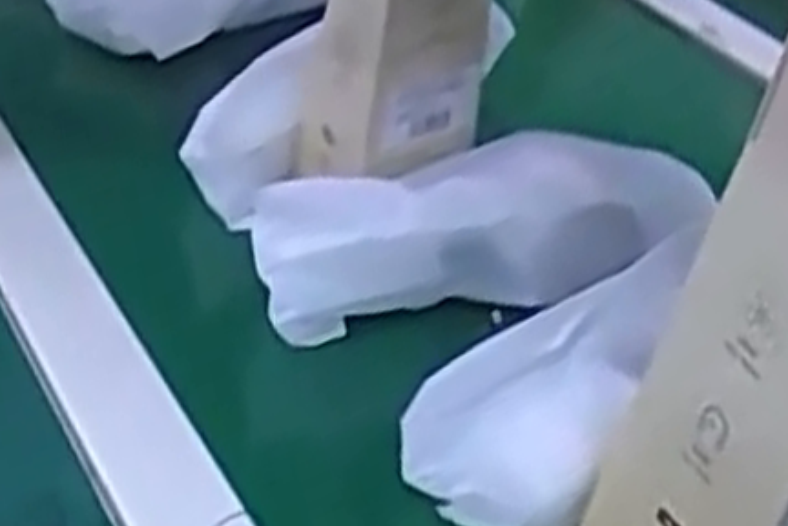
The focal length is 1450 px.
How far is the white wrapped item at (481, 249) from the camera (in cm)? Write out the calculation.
Endpoints: (257, 274), (705, 180)
Actual size: about 19.3 cm
Apparent size = sqrt((705 - 257)^2 + (274 - 180)^2) = 458 px
Distance from the camera = focal length * actual size / apparent size = 1450 * 19.3 / 458 = 61.1 cm
